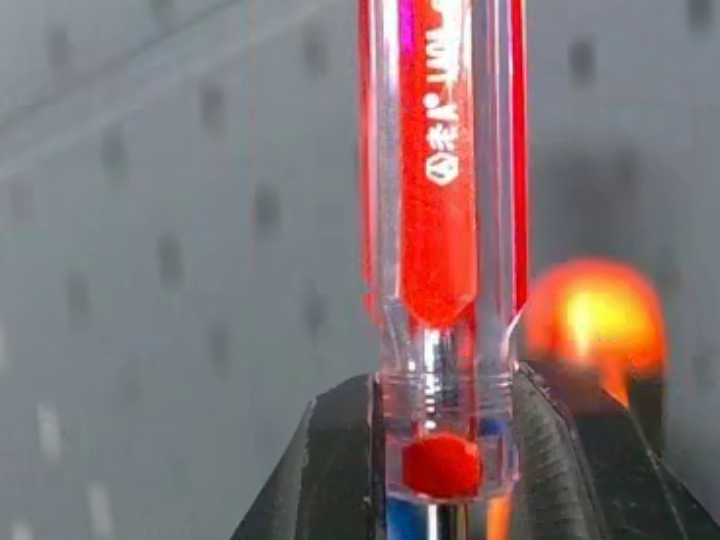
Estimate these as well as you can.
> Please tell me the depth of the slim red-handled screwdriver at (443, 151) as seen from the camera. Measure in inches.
about 3.8 inches
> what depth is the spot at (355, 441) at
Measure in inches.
about 3.2 inches
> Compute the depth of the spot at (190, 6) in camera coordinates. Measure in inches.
about 6.2 inches
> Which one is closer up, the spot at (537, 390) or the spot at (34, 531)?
the spot at (537, 390)
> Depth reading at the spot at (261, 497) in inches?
about 3.0 inches
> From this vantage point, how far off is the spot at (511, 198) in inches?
about 4.0 inches
